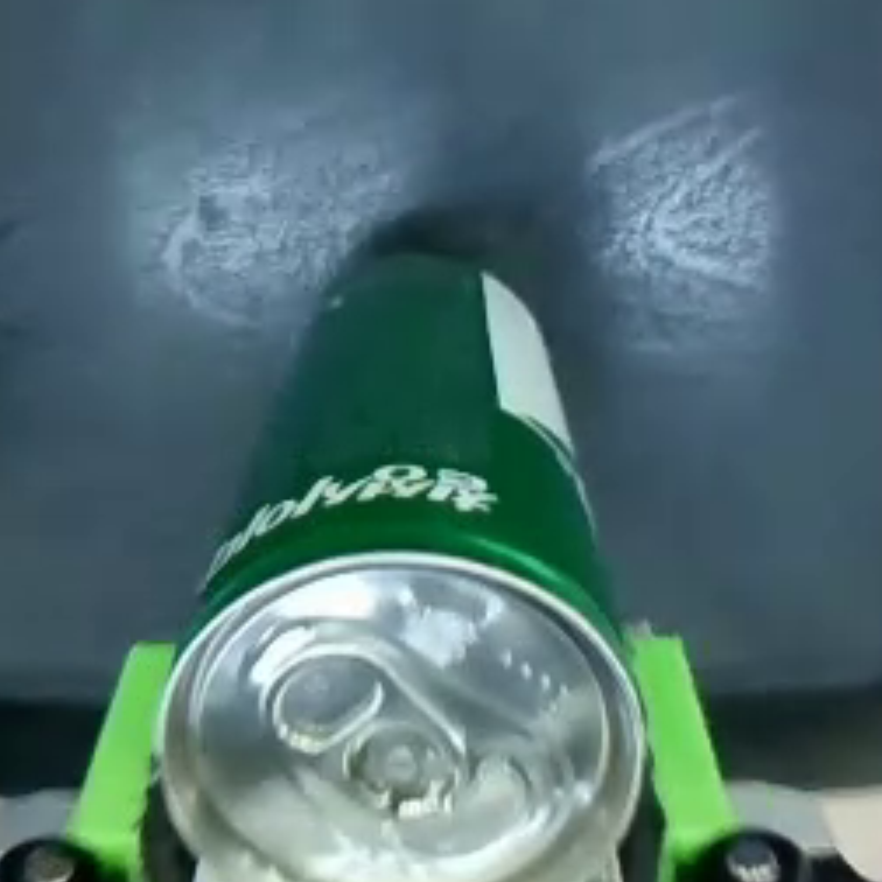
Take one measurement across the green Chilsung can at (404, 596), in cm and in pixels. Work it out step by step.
Actual span ≈ 4.3 cm
Edges: (234, 534), (632, 679)
Span in the image = √((632 - 234)² + (679 - 534)²) = 424 px
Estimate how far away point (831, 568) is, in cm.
30.7
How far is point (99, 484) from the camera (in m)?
0.30
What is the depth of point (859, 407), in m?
0.30
